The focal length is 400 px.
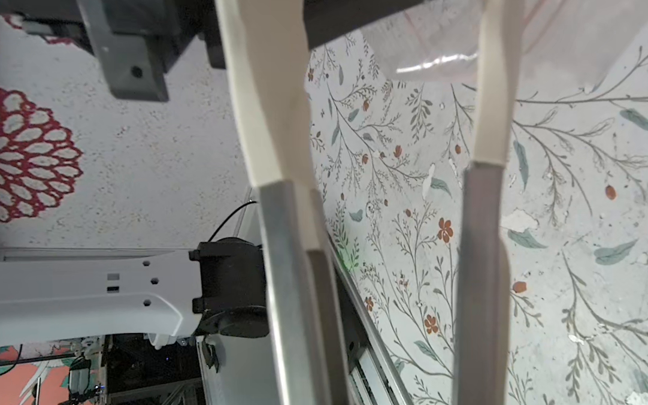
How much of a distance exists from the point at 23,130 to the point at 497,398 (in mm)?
698

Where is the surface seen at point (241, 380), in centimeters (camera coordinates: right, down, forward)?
(-13.7, 29.3, 74.3)

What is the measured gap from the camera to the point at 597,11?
0.741 feet

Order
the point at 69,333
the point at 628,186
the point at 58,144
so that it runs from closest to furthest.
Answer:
the point at 628,186, the point at 69,333, the point at 58,144

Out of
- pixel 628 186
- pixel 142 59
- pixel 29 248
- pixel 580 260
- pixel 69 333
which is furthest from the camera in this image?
pixel 29 248

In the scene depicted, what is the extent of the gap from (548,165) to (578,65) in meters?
0.062

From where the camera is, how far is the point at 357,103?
0.465m

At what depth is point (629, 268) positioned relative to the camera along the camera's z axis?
0.648 feet

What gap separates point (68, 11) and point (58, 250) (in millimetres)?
704

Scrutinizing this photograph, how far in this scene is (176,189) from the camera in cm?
73.6

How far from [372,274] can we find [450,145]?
155mm

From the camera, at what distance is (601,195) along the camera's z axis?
0.215 meters

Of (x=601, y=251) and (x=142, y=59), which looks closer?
(x=142, y=59)

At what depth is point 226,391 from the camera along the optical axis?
807 mm

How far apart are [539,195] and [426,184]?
0.115 metres

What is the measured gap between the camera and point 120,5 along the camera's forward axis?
0.359 feet

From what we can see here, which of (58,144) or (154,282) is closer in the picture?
(154,282)

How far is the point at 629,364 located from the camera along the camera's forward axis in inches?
7.63

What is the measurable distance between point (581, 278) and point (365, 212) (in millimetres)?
244

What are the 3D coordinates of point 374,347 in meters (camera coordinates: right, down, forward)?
(0.054, 0.138, 0.405)

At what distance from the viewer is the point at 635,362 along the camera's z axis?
0.628 feet

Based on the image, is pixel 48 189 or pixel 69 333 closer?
pixel 69 333

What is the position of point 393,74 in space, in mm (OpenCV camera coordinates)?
(75, -122, 408)
